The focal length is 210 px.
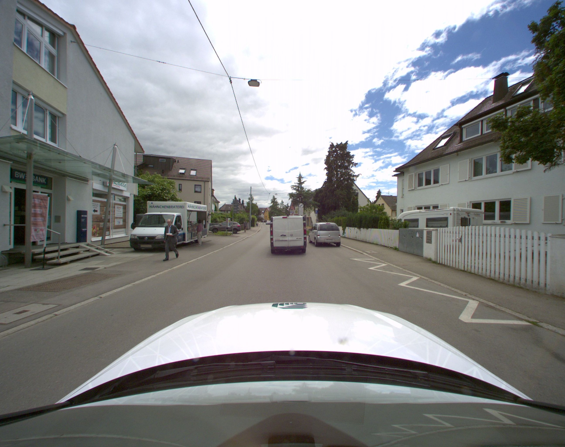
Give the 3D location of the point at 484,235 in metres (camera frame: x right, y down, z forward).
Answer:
(6.05, 0.41, 6.45)

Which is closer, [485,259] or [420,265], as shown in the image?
[485,259]

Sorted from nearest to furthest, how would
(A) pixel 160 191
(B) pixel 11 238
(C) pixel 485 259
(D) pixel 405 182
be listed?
(C) pixel 485 259, (B) pixel 11 238, (D) pixel 405 182, (A) pixel 160 191

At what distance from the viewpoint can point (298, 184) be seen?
99.5 feet

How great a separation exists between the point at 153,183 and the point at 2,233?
793 inches

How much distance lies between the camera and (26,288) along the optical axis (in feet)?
16.0

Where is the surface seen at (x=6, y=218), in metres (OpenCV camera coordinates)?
(-9.05, -0.13, 6.84)

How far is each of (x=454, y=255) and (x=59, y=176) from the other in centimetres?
1639

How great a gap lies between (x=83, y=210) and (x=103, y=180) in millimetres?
2473

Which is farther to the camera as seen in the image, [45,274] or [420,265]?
[420,265]

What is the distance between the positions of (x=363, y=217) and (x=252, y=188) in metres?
30.0

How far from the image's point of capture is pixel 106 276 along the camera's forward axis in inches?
242

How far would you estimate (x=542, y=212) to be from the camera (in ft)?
36.0

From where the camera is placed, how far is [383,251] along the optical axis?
1092 centimetres

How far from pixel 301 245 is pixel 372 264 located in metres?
3.42

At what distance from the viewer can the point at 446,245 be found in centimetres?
799

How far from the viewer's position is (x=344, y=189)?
104ft

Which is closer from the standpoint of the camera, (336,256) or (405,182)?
(336,256)

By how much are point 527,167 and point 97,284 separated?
19.4 meters

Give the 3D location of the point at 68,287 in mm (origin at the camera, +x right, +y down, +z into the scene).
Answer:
(-5289, 1554, 5134)

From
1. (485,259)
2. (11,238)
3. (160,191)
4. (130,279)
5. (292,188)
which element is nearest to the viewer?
(130,279)

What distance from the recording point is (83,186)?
10483 mm

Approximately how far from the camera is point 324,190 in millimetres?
31814
